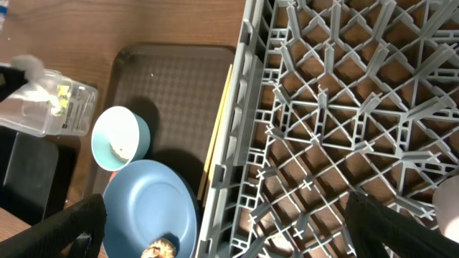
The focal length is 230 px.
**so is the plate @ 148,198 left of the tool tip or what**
yes

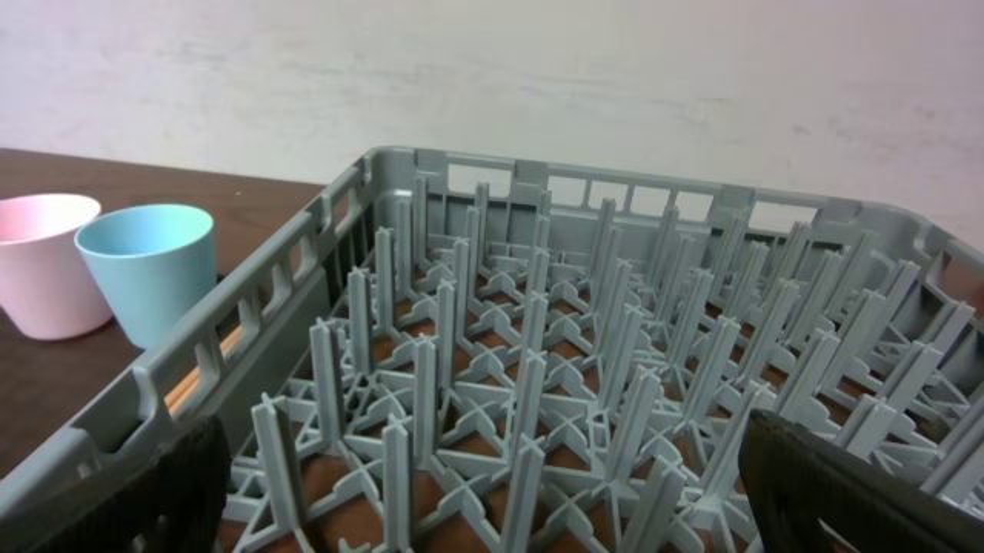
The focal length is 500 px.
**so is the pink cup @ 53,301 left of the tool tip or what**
yes

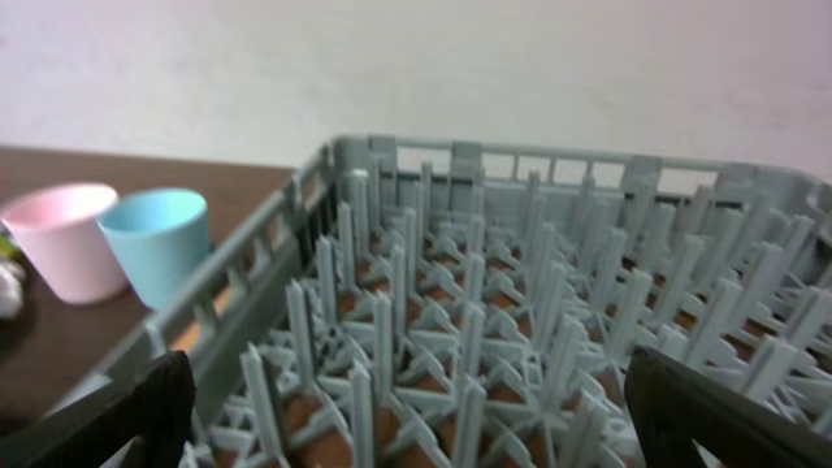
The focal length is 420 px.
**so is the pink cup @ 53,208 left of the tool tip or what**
yes

